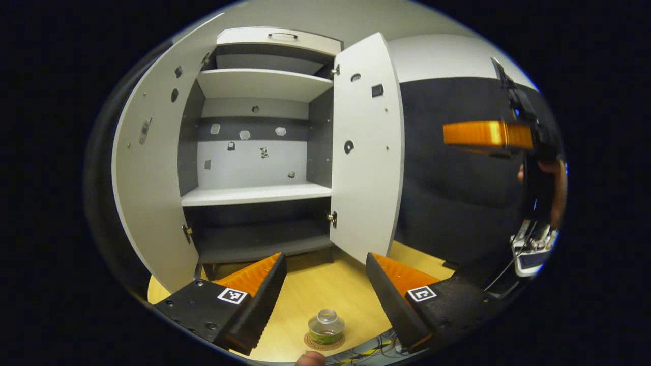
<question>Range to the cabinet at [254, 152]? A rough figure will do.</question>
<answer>0.62 m</answer>
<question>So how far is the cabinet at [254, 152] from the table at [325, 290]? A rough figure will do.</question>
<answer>0.64 m</answer>
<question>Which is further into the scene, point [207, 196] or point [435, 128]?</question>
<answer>point [435, 128]</answer>
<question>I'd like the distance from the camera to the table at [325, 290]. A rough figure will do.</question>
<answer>0.41 m</answer>
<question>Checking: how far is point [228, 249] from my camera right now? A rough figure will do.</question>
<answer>0.41 m</answer>
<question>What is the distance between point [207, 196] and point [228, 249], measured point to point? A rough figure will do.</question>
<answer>0.20 m</answer>
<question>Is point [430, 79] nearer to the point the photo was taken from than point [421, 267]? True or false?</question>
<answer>false</answer>
